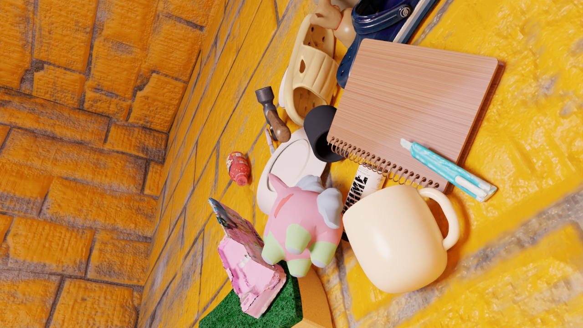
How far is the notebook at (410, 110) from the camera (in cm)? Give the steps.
Edge pixels: (439, 49), (392, 180)
True size across the view ≈ 18.1 cm
Apparent size = sqrt((439 - 392)^2 + (180 - 49)^2) = 139 px
Focal length ≈ 420 px
Distance from the camera = focal length * true size / apparent size = 420 * 18.1 / 139 = 54.7 cm
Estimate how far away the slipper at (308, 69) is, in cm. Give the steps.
Edge pixels: (329, 29), (296, 124)
True size across the view ≈ 19.5 cm
Apparent size = sqrt((329 - 296)^2 + (124 - 29)^2) = 101 px
Distance from the camera = focal length * true size / apparent size = 420 * 19.5 / 101 = 81.1 cm
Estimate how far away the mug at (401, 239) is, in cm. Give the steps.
Edge pixels: (343, 227), (459, 227)
True size across the view ≈ 12.8 cm
Apparent size = 459 - 343 = 116 px
Distance from the camera = focal length * true size / apparent size = 420 * 12.8 / 116 = 46.3 cm
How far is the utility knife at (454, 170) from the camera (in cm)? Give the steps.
Edge pixels: (400, 144), (491, 195)
True size across the view ≈ 11.6 cm
Apparent size = sqrt((491 - 400)^2 + (195 - 144)^2) = 104 px
Distance from the camera = focal length * true size / apparent size = 420 * 11.6 / 104 = 46.8 cm
